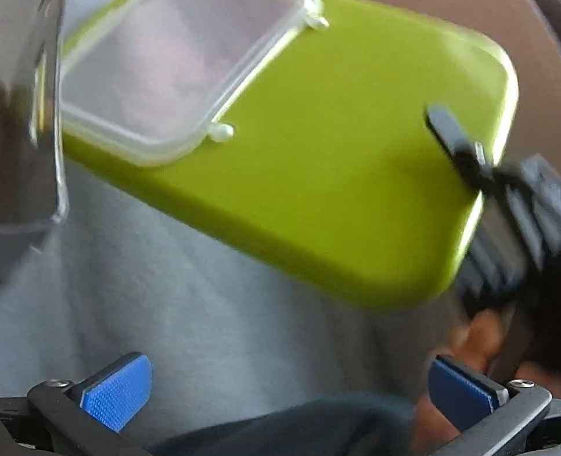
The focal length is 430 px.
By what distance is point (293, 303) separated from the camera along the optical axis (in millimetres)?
458

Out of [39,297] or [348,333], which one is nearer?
[39,297]

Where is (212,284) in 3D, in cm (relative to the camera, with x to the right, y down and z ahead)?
(-6.4, 5.2, 40.0)

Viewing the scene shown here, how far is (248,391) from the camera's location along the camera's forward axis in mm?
386

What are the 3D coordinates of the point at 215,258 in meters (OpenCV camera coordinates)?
(-0.062, 0.029, 0.410)

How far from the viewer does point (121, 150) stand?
25.9 cm

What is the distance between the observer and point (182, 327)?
1.209ft

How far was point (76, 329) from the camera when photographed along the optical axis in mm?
317

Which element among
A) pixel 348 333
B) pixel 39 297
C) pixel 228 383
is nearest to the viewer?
pixel 39 297

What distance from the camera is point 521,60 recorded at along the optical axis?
1.395 ft

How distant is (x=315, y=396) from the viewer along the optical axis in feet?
1.436

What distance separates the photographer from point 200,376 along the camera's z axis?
0.361 m

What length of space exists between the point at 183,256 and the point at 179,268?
12 mm

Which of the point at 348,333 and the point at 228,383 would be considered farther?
the point at 348,333

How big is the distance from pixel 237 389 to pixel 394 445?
181 mm

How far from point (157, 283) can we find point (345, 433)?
21.2 cm

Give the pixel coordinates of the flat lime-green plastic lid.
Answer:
(316, 170)

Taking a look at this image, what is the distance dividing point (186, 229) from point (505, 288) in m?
0.284
